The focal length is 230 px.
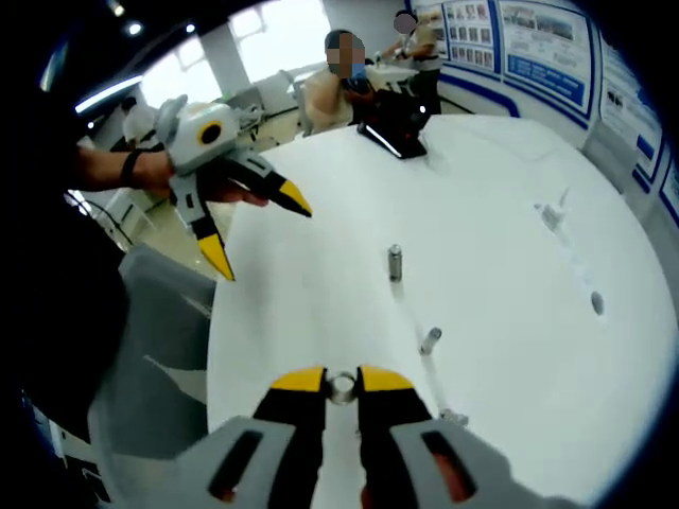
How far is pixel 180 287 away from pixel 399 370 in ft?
1.09

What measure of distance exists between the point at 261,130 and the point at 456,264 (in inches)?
154.26

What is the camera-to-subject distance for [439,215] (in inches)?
12.44

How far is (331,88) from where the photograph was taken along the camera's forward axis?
2.468ft

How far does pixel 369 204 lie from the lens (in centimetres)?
35.8

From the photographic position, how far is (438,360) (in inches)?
8.03

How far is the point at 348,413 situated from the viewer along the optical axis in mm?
190

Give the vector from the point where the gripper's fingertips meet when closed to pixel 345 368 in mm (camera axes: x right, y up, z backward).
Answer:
(-2, -51, -94)

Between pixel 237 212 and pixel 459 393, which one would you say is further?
pixel 237 212

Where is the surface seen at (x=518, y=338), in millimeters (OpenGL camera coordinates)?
(204, -88, -189)

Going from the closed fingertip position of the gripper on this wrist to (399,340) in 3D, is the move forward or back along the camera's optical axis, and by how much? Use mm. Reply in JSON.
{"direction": "forward", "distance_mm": 101}

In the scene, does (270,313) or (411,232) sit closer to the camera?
(270,313)

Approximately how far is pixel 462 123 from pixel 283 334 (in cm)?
72.2

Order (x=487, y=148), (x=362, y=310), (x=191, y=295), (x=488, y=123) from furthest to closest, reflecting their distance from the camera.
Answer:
(x=488, y=123) > (x=487, y=148) > (x=191, y=295) > (x=362, y=310)

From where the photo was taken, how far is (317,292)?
28.2 cm

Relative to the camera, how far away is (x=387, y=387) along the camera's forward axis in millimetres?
79

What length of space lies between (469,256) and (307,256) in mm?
228

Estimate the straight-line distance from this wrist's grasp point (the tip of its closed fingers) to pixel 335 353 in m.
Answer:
0.11

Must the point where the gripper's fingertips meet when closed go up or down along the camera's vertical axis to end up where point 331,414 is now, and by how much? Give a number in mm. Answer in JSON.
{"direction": "down", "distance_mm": 95}

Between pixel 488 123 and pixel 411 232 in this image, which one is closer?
pixel 411 232

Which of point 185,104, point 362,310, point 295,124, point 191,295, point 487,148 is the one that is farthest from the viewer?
point 295,124

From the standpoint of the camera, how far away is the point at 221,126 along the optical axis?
15.8 cm

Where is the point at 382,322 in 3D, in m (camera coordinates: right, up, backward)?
(0.044, -0.067, -0.242)

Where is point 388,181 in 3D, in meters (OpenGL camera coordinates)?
(0.084, 0.150, -0.386)

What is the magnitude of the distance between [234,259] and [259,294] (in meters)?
0.10

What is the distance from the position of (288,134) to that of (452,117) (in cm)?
272.8

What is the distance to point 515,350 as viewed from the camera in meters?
0.18
